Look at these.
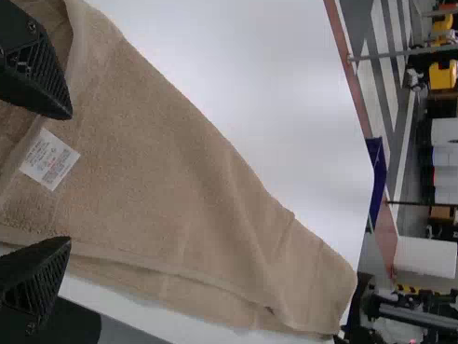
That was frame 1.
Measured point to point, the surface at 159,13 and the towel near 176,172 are 140 mm apart.
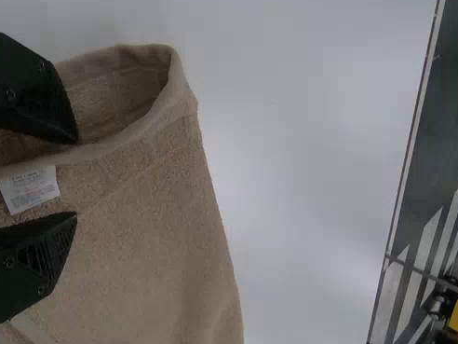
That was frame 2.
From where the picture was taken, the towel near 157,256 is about 286 mm away.
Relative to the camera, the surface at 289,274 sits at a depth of 463 mm.
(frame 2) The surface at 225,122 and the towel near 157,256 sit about 119 mm from each other.
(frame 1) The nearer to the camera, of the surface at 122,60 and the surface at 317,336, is the surface at 122,60.
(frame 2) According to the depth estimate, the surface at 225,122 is 291 mm from the camera.
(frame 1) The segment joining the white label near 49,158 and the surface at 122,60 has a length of 94 mm.
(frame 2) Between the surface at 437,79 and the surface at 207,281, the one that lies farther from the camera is the surface at 437,79.
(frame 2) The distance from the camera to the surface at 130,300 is 278 mm.
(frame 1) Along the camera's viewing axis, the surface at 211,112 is 389 mm out.
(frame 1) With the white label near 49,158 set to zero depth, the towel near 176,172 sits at 107 mm.
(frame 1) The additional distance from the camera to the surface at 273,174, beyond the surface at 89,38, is 273 mm.
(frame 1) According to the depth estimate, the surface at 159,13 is 317 mm from the camera.
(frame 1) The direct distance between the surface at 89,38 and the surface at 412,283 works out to 7465 mm.
